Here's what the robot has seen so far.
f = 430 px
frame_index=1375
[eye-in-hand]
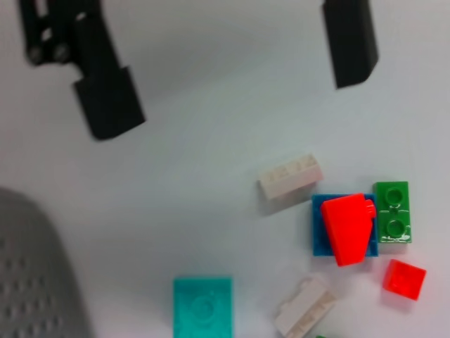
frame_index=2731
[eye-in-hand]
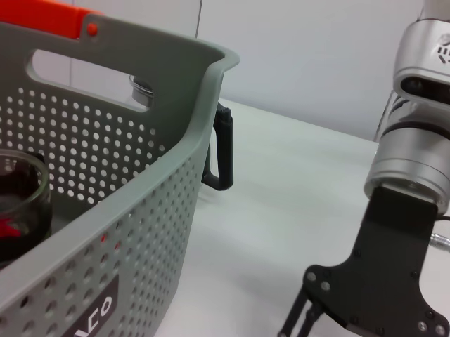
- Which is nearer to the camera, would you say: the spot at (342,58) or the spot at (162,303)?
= spot at (162,303)
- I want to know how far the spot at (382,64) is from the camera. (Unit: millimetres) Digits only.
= 755
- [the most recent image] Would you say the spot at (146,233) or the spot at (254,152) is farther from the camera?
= spot at (254,152)
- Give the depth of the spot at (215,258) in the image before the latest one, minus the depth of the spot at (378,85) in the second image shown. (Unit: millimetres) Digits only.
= -532
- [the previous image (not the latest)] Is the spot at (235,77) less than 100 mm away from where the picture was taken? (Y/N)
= N
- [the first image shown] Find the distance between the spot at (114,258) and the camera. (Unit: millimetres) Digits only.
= 247
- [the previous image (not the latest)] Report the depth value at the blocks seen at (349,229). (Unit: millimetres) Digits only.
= 204
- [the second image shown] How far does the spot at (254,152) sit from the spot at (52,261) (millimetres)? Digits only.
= 527
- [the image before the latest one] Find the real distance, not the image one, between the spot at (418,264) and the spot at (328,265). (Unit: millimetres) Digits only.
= 45
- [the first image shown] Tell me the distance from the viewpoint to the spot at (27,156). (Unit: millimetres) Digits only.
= 265
